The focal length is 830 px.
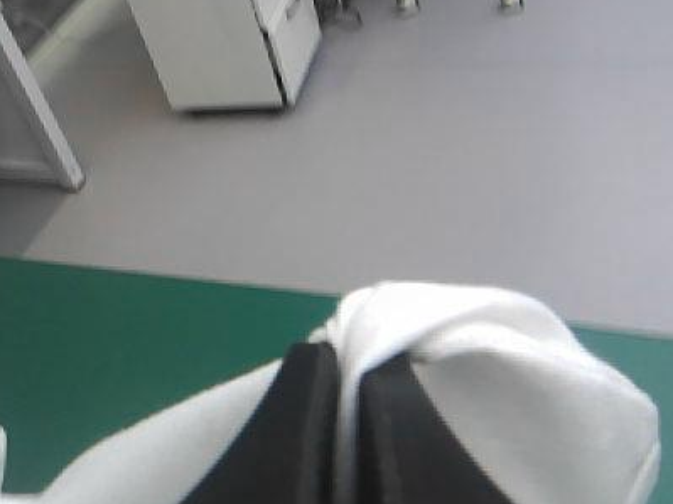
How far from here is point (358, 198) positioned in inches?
80.26

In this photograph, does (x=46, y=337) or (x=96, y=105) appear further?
(x=96, y=105)

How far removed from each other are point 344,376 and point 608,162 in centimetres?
192.3

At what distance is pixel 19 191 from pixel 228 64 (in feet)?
2.299

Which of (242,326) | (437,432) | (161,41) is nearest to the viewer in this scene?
(437,432)

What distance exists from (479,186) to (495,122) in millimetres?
244

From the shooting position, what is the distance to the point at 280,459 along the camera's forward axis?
0.288 ft

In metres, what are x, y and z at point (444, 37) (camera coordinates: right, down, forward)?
(0.322, -0.639, 2.444)

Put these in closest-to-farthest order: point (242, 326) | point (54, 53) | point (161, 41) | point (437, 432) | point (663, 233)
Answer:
1. point (437, 432)
2. point (242, 326)
3. point (663, 233)
4. point (161, 41)
5. point (54, 53)

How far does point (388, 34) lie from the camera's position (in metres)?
2.536

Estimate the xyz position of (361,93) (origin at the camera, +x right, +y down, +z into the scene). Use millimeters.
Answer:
(72, -453, 2348)

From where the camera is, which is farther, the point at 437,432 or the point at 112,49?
the point at 112,49

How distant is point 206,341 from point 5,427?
0.203 meters

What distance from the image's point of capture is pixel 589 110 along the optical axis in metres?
2.059

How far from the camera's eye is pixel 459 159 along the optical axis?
2.047 m

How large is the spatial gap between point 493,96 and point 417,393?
2.169 m

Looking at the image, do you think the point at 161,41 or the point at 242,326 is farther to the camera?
the point at 161,41

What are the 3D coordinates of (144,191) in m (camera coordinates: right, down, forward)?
(-0.524, -0.166, 2.266)

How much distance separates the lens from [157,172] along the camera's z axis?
90.85 inches

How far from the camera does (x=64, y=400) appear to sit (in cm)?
82.7

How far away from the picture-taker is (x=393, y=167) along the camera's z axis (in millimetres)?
2086

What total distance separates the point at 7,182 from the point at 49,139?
10.51 inches

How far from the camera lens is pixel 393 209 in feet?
6.493
